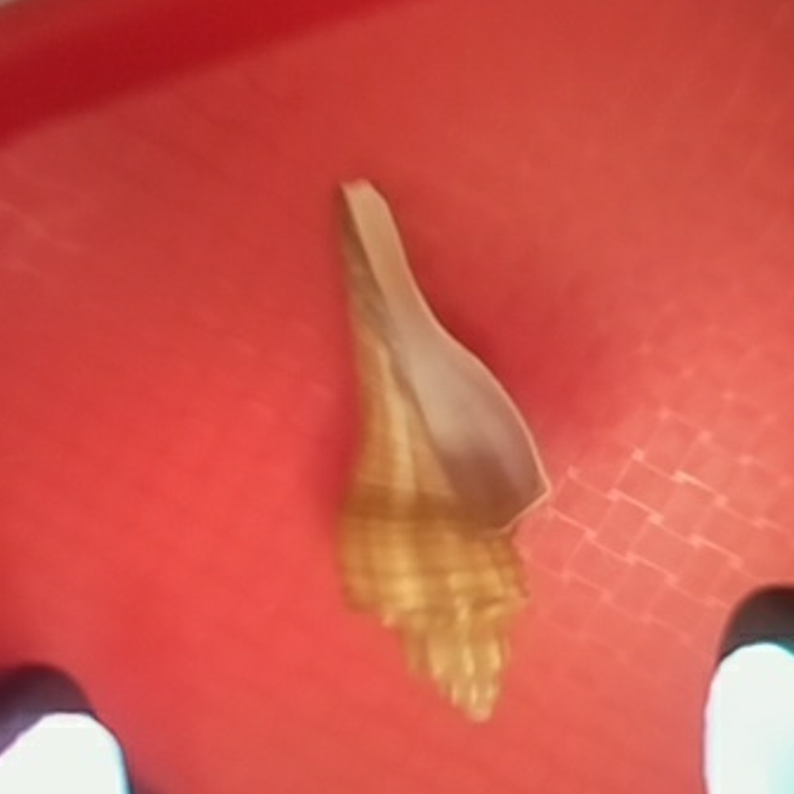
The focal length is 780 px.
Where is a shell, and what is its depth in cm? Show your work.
Location: (428, 471)
Edges: (355, 451), (535, 451)
Apparent size = 535 - 355 = 180 px
True size ≈ 2.6 cm
Depth = focal length × true size / apparent size = 780 × 2.6 / 180 = 11.3 cm
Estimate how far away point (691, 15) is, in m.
0.122
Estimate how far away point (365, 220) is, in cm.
12.4
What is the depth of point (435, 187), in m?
0.128
